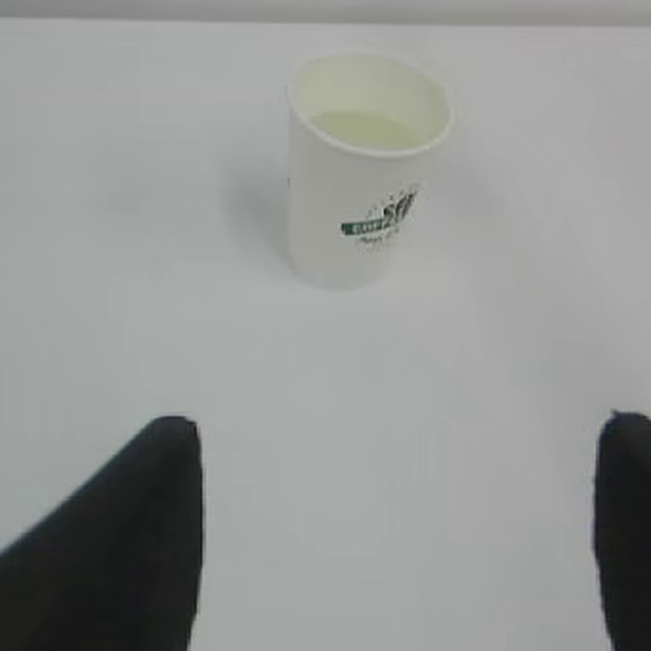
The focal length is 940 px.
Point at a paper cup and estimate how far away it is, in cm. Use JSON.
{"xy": [369, 115], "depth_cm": 50.8}
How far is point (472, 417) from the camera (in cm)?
47.8
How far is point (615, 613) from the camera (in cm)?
11.0
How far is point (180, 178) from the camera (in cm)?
56.6
